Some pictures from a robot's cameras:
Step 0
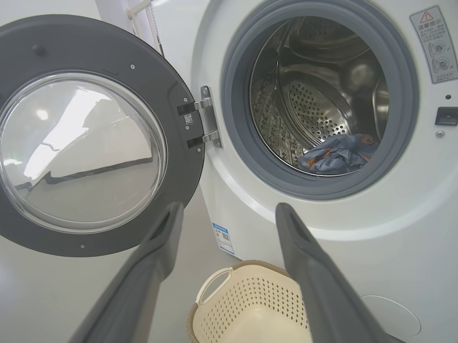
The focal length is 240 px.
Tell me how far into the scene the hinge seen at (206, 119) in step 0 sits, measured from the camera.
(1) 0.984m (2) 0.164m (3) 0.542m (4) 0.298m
(3)
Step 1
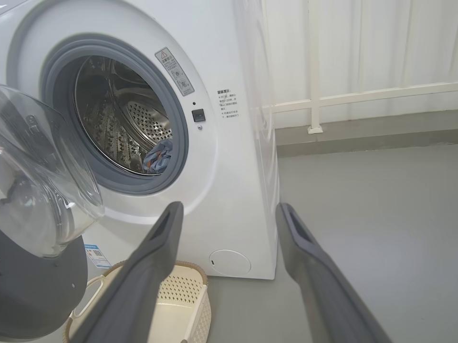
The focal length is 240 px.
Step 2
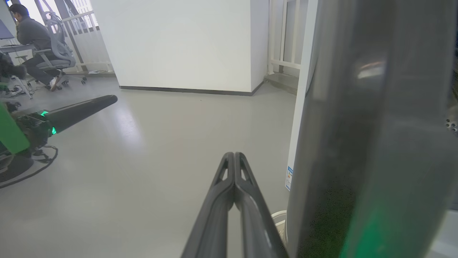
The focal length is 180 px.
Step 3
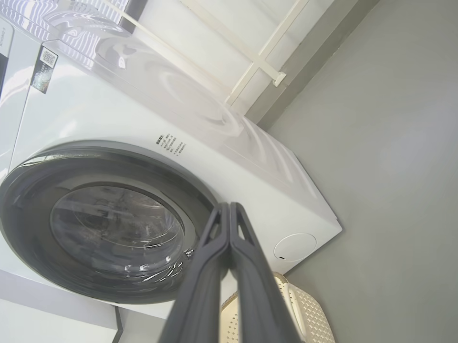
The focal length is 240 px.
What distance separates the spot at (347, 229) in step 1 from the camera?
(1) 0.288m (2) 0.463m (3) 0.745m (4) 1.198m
(3)
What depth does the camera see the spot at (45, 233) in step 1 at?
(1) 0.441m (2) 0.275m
(2)
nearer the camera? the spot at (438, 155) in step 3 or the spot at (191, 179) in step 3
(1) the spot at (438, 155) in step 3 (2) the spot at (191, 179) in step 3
(2)
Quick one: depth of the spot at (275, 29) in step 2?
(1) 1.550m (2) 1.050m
(1)
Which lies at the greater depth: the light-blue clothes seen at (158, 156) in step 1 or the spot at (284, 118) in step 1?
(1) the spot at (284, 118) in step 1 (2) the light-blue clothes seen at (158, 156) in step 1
(1)
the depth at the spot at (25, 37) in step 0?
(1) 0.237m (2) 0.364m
(2)
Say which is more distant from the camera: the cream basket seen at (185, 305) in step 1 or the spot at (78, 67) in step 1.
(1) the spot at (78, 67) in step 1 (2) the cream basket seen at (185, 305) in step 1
(2)
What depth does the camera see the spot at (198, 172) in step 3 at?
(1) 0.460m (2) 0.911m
(1)
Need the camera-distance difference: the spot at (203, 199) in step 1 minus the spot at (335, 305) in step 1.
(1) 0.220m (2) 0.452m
(2)
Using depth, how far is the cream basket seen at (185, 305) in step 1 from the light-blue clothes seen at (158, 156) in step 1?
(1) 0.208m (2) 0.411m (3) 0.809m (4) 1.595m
(2)
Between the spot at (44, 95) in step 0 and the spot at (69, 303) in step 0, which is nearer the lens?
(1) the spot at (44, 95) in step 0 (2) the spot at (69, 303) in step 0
(1)
